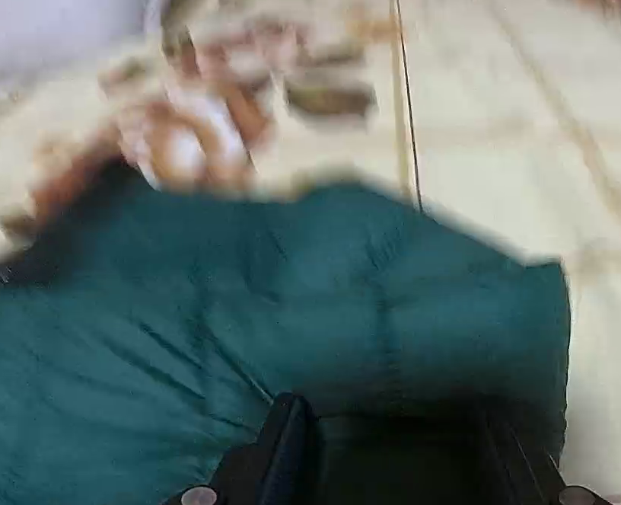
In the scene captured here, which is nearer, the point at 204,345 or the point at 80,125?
the point at 204,345

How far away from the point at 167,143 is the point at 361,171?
0.138 m

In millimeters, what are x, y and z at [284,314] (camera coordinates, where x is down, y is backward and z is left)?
(18, -139, 8)

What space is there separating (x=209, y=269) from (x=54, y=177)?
0.220 meters

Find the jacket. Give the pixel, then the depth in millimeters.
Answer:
(148, 361), 139 millimeters

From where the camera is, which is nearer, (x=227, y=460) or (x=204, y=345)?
(x=227, y=460)

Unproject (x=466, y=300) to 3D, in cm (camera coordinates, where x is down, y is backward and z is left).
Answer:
(1.3, -12.6, -4.3)

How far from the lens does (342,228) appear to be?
0.522ft

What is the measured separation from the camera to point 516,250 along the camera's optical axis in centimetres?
18.4

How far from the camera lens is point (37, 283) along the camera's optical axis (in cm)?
17.1

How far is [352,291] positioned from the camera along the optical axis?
0.460 ft

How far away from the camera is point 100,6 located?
18.91 inches

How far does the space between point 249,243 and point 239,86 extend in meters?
0.202

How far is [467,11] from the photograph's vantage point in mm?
368

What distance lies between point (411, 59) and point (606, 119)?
0.465ft

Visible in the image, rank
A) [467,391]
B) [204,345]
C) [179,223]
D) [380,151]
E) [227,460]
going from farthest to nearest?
[380,151] > [179,223] > [204,345] > [467,391] > [227,460]

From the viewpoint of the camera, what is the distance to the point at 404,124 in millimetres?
257

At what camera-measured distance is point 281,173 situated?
248 mm
